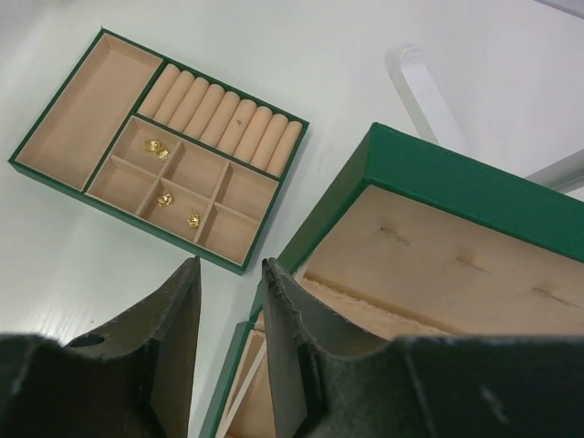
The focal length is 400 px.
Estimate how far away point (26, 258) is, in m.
0.328
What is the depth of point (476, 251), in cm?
16.4
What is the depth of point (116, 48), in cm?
38.5
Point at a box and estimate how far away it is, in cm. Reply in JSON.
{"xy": [146, 132], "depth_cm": 36.4}
